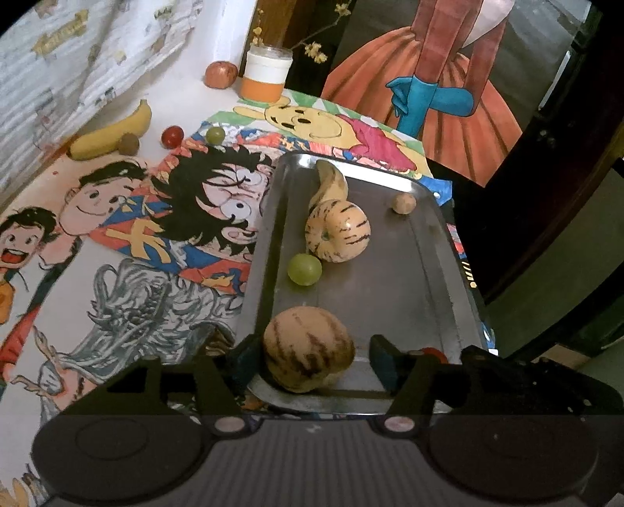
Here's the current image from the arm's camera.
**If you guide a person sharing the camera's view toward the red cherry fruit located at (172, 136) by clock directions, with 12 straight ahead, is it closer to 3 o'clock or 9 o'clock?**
9 o'clock.

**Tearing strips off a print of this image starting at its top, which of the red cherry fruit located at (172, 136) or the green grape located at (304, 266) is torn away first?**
The red cherry fruit.

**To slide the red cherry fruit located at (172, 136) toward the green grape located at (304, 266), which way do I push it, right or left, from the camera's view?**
Right.

